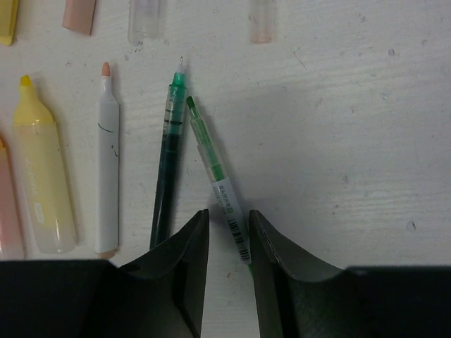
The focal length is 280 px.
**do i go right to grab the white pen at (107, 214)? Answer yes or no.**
No

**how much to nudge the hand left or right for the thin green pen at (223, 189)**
3 mm to the left

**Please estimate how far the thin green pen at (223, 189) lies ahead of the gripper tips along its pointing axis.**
6 mm

